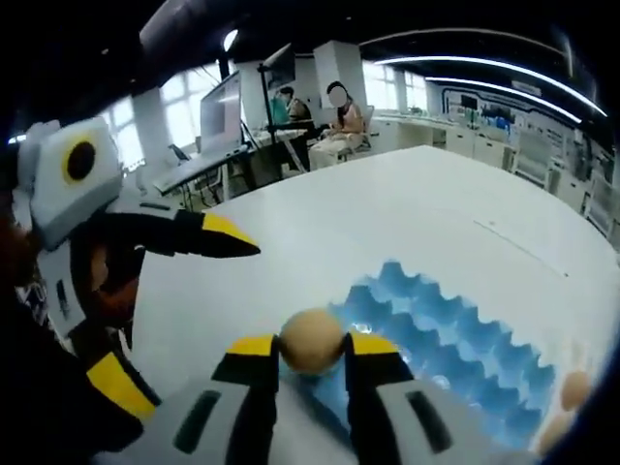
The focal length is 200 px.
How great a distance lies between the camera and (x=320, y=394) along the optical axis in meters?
0.106

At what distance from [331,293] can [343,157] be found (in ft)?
6.463

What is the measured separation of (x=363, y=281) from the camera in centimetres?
18.3

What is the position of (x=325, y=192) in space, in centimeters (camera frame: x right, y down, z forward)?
(2.8, -10.7, 44.6)

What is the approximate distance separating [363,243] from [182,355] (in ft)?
0.888

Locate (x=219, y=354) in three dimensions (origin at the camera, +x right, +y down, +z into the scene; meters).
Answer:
(-0.093, 0.114, 0.164)

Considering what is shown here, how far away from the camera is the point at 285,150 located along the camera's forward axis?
6.386 feet

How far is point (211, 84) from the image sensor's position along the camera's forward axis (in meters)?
2.790

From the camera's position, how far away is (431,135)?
8.416 ft

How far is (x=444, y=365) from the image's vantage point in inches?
4.21

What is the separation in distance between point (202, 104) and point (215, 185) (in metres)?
1.392

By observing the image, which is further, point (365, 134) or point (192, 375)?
point (365, 134)

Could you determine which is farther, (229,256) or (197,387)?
(229,256)

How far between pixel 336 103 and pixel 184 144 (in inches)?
122.25

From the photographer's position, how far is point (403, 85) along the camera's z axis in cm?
411.0

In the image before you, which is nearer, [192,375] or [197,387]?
[197,387]

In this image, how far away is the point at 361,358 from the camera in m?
0.074
